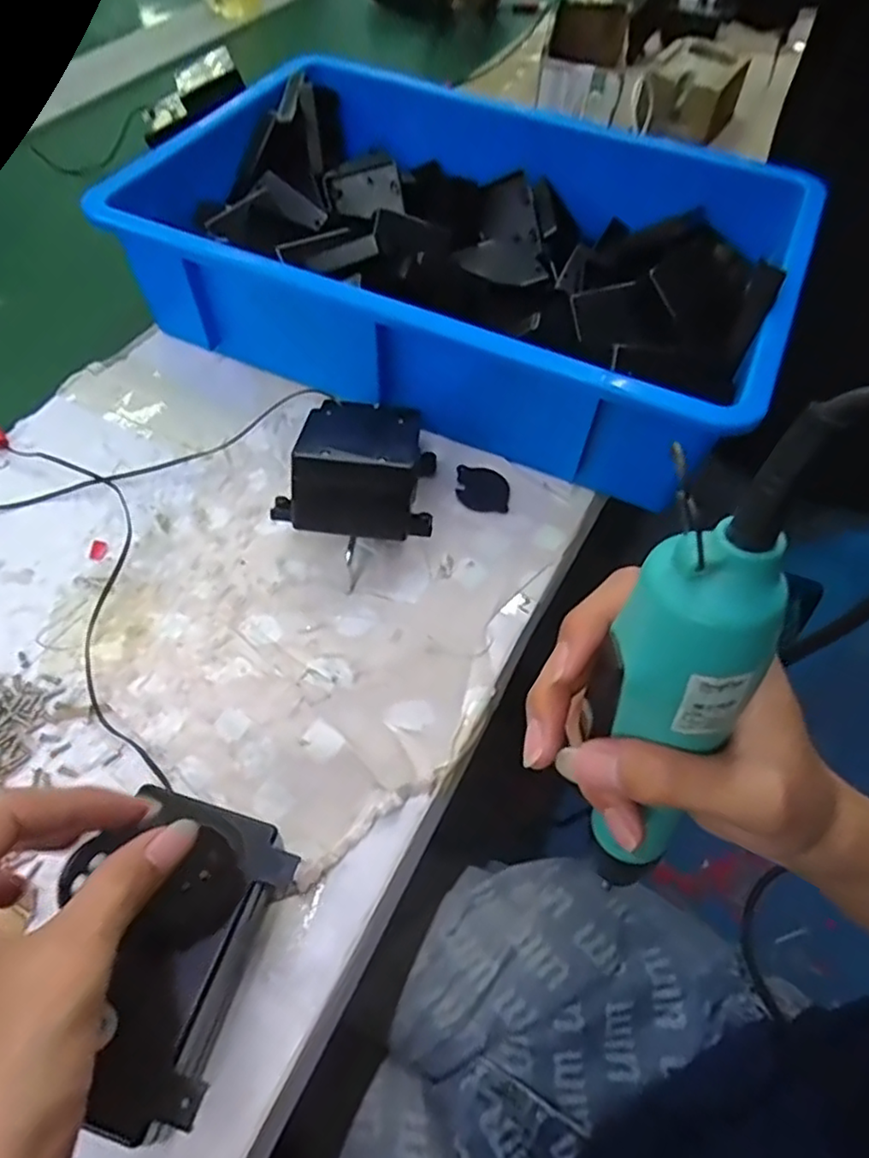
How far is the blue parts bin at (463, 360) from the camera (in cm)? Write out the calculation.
Endpoints: (97, 183), (782, 366)
Physical size ~ 49.5 cm
Apparent size = sqrt((782 - 97)**2 + (366 - 183)**2) = 709 px
Focal length ~ 660 px
Distance = focal length * physical size / apparent size = 660 * 49.5 / 709 = 46.1 cm
